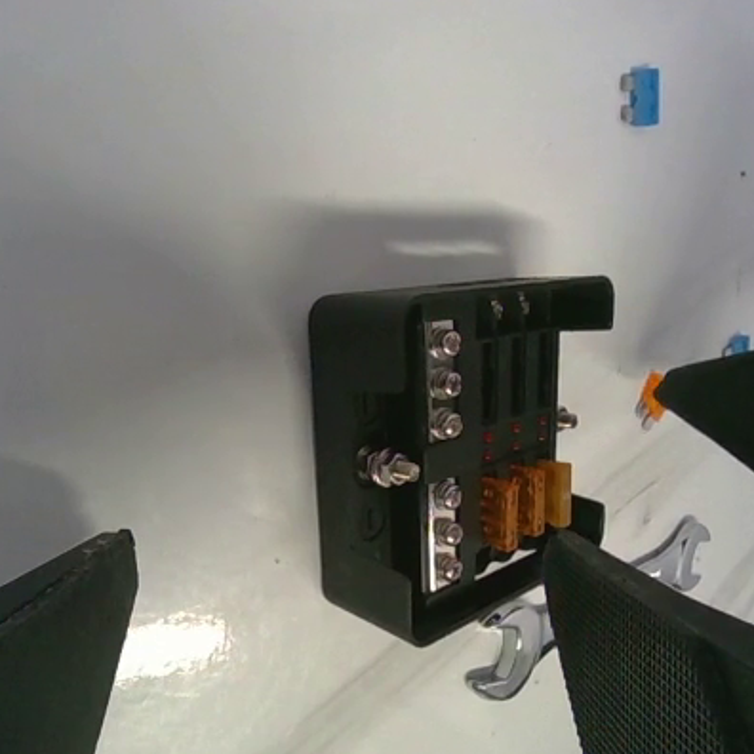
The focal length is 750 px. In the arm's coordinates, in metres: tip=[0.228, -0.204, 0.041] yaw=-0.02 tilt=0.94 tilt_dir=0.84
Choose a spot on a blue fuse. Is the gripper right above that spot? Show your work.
Blue fuse: at (640, 84)
Spot straight below the gripper: (211, 502)
Error right in the picture ~ 0.176 m
Error up in the picture ~ 0.119 m
Picture right, in the arm's axes = (cos(yaw), sin(yaw)) = (cos(-0.02), sin(-0.02)) = (1.000, -0.020)
Picture up, in the arm's axes = (-sin(yaw), cos(yaw)) = (0.020, 1.000)
Move = error right * picture right + error up * picture up = 0.176 * (1.000, -0.020) + 0.119 * (0.020, 1.000) = (0.178, 0.115) m
Target = tip + move = (0.228, -0.204) + (0.178, 0.115) = (0.406, -0.089) m
Distance to move = sqrt(0.178**2 + 0.115**2) = 0.212 m
Lined up (within 0.02 m)? 0.212 >= 0.02, so no
